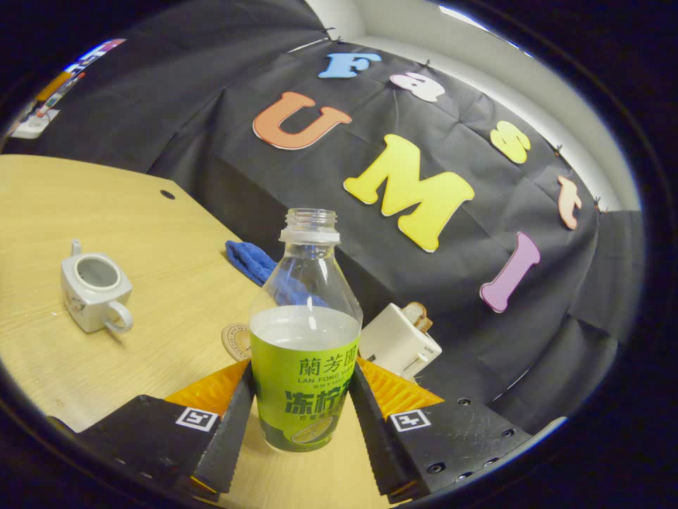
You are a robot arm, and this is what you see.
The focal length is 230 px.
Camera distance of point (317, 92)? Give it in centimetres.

About 74.5 centimetres.

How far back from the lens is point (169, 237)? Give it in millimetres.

420 millimetres, roughly.

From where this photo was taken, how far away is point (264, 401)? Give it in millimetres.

Estimated at 102 millimetres.

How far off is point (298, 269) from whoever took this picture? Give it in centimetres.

Its depth is about 11.1 centimetres.

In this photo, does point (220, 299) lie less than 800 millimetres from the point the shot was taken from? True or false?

True.

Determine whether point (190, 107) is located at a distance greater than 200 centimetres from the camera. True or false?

False.

